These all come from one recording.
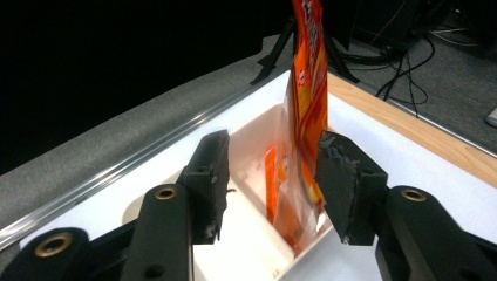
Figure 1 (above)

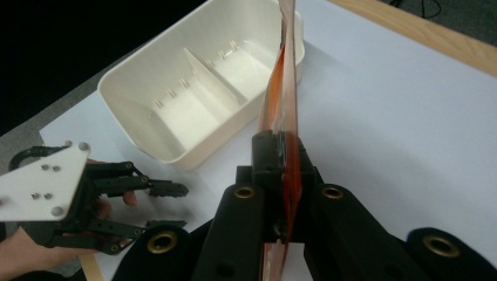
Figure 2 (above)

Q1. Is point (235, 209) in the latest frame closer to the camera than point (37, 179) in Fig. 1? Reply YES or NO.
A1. YES.

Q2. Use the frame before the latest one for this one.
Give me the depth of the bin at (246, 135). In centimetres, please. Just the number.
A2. 31.5

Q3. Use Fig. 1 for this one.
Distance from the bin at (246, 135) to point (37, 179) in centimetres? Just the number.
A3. 133.8

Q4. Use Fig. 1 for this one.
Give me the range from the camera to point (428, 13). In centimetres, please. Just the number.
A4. 146.9

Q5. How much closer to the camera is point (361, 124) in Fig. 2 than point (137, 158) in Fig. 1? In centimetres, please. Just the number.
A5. 90.8

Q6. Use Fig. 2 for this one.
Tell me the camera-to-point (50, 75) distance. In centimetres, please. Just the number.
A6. 111.0

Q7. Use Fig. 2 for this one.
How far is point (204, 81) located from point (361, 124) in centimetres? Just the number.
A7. 22.6

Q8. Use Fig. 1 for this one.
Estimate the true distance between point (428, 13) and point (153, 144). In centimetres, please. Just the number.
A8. 171.2

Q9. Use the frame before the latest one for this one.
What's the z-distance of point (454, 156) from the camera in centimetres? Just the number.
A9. 37.1

